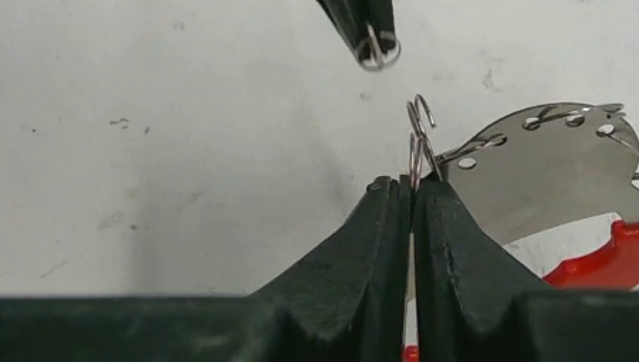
### depth from camera for the surface at column 548, row 46
[centimeters] A rough figure will do. Format: JSON
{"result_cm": 38}

### Find out if the surface at column 598, row 44 is farther than 90 centimetres from the camera
Format: JSON
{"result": false}

### Check: the surface at column 164, row 239 nearer than 71 centimetres to camera? Format: JSON
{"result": true}

### Does the surface at column 459, row 124 or the surface at column 369, row 13 sit farther from the camera? Format: JSON
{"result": "surface at column 459, row 124"}

### From the camera's point of view, is the surface at column 179, row 16 more than 20 centimetres away? Format: JSON
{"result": true}

### The surface at column 179, row 16 to the surface at column 598, row 44, how far? [centimeters] A rough figure will do. Format: JSON
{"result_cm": 27}

### Depth reading at the surface at column 77, row 73? [centimeters] A rough figure will do. Format: JSON
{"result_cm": 36}

### Tell me the distance between the surface at column 369, row 13 and the surface at column 459, row 124. [centimeters] A rough figure will do. Format: JSON
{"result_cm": 14}

